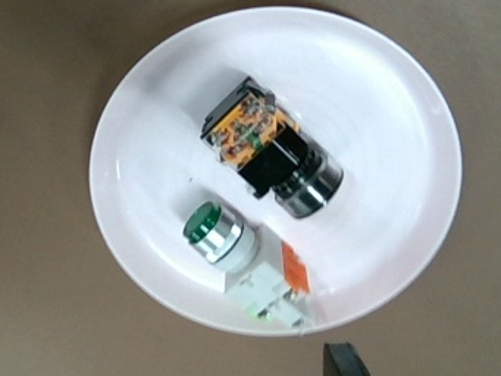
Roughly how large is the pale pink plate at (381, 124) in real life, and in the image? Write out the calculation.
Real span ≈ 18.5 cm
Opposite edges: (90, 172), (462, 172)
Span in the image = 462 - 90 = 372 px
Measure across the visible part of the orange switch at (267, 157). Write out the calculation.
Real span ≈ 3.5 cm
Opposite edges: (245, 180), (299, 126)
Span in the image = √((299 - 245)² + (180 - 126)²) = 76 px
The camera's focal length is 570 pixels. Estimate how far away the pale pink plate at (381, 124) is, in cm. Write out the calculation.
Depth = focal length · real span / span in the image = 570 · 18.5 / 372 = 28.3 cm
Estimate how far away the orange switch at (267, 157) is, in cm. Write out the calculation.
Depth = focal length · real span / span in the image = 570 · 3.5 / 76 = 26.2 cm
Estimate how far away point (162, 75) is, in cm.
27.3
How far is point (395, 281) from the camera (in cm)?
30.5
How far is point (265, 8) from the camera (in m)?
0.252
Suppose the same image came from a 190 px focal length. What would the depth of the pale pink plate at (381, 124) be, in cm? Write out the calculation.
Depth = focal length · real span / span in the image = 190 · 18.5 / 372 = 9.4 cm
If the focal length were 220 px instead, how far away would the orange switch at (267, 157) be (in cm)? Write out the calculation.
Depth = focal length · real span / span in the image = 220 · 3.5 / 76 = 10.1 cm
